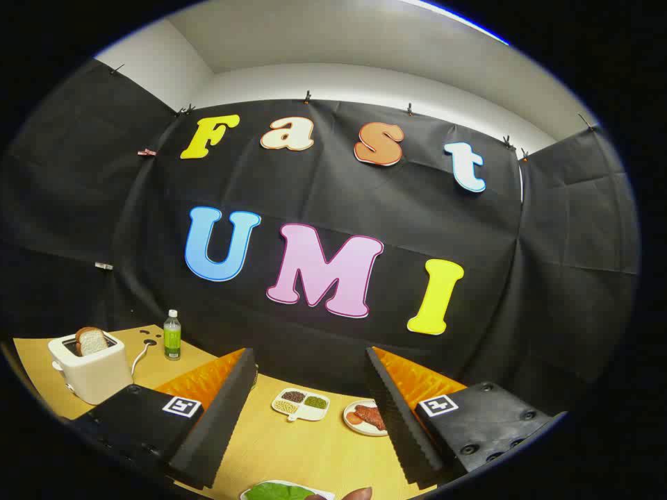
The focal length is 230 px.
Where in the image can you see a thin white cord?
(140,355)

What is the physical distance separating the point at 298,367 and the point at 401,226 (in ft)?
2.22

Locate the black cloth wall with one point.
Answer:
(71, 207)

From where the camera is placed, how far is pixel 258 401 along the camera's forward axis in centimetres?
50.2

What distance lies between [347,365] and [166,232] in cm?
98.1

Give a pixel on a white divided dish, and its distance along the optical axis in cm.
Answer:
(299, 405), 50.4 cm

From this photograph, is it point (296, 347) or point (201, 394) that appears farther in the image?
point (296, 347)

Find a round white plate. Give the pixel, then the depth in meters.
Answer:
(365,419), 0.466 meters

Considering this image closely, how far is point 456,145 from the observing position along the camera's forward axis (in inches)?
30.34

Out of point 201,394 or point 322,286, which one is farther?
point 322,286

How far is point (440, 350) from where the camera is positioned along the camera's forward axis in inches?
27.50

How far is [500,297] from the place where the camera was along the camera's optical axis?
707mm

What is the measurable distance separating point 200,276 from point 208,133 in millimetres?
811

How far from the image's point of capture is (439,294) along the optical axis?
0.72 m

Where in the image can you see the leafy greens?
(279,492)

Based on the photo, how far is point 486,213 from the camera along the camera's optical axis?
29.15 inches

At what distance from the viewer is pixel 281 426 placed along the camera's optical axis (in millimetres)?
401

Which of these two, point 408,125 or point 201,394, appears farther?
point 408,125

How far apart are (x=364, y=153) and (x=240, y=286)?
2.409 feet

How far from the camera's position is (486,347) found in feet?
2.25

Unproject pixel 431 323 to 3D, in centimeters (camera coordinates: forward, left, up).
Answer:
(71.3, -35.2, -29.0)

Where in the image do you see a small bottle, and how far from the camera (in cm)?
(171, 335), 56.1 cm

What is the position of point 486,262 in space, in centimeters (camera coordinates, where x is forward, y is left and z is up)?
(72.4, -58.1, -4.5)
